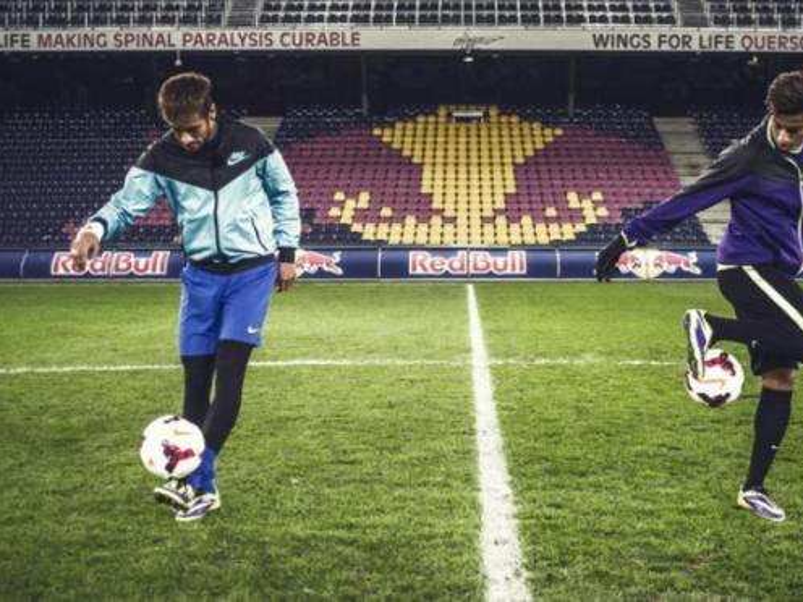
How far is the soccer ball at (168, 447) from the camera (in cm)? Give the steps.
Endpoints: (140, 448), (204, 448)
Actual size ≈ 27.7 cm
Apparent size = 204 - 140 = 64 px
Focal length ≈ 830 px
Distance from the camera = focal length * actual size / apparent size = 830 * 27.7 / 64 = 359.2 cm
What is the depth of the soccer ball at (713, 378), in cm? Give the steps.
Endpoints: (684, 377), (745, 377)
Actual size ≈ 29.3 cm
Apparent size = 745 - 684 = 61 px
Distance from the camera = focal length * actual size / apparent size = 830 * 29.3 / 61 = 398.7 cm
